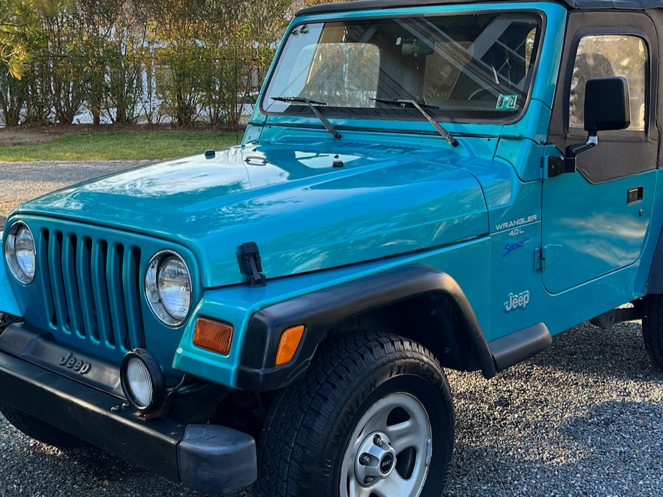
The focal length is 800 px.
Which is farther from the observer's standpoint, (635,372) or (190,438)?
(635,372)

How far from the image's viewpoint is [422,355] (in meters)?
2.78

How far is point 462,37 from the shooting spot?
3.59 metres

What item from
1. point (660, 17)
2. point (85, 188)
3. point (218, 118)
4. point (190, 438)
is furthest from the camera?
point (218, 118)

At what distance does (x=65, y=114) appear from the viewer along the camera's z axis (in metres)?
17.0

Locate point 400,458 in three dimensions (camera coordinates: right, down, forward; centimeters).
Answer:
(25, 77, 293)

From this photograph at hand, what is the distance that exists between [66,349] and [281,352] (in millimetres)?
989

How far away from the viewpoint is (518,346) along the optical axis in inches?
128

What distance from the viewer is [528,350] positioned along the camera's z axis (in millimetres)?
3304

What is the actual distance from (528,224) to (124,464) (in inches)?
81.3

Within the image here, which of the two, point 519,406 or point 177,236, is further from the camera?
point 519,406

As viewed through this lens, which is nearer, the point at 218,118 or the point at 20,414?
the point at 20,414

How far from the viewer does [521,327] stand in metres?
3.39

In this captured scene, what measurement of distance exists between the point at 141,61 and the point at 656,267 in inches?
559

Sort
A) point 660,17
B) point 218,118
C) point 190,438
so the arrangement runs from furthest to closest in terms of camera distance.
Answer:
point 218,118 > point 660,17 > point 190,438

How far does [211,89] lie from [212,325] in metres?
14.6

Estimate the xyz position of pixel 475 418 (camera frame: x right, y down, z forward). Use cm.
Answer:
(73, 87, 407)

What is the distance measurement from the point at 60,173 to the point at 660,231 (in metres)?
9.77

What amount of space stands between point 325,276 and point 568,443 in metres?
1.86

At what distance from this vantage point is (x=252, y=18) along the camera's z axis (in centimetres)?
1663

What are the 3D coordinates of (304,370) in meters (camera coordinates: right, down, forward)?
(-0.08, 0.37, 2.44)

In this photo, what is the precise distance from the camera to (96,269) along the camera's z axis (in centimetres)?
276

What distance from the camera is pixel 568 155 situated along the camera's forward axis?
3396mm
